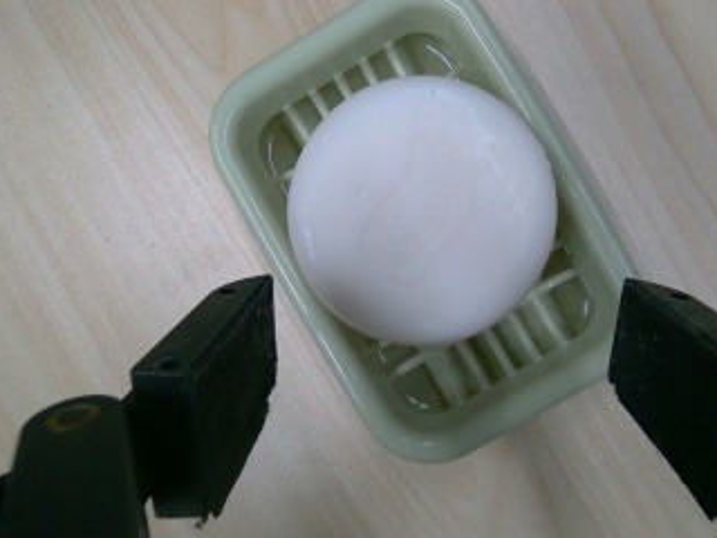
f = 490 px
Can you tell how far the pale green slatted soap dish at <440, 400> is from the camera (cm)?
Roughly 15.5 centimeters.

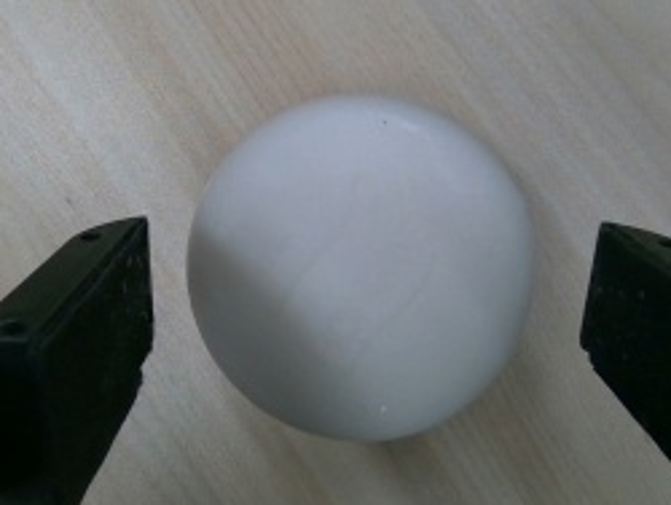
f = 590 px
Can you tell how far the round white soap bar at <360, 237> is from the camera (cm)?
Roughly 10.3 centimeters.

